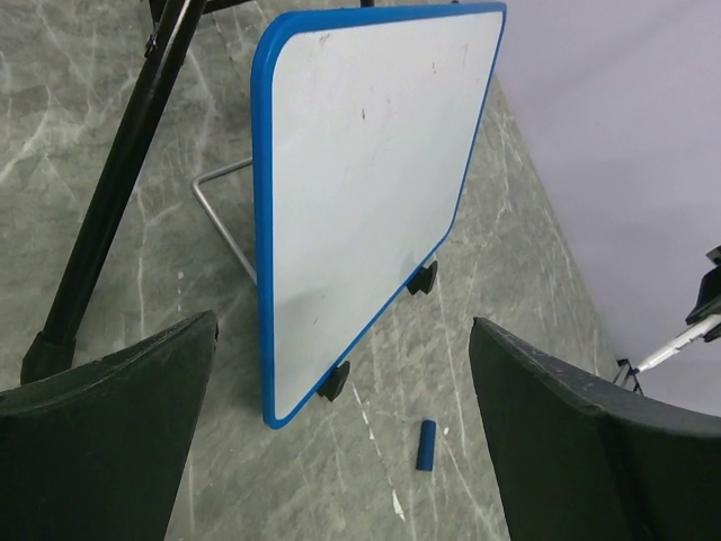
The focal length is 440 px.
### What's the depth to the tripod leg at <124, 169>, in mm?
Estimated at 182mm.

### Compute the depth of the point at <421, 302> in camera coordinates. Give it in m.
Maybe 0.427m.

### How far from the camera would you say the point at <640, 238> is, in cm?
About 73.8cm from the camera.

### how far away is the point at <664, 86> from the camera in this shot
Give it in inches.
Somewhere near 26.8in.

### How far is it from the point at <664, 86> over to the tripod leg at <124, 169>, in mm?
approx 800mm

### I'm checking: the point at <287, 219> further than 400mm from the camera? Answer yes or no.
No.

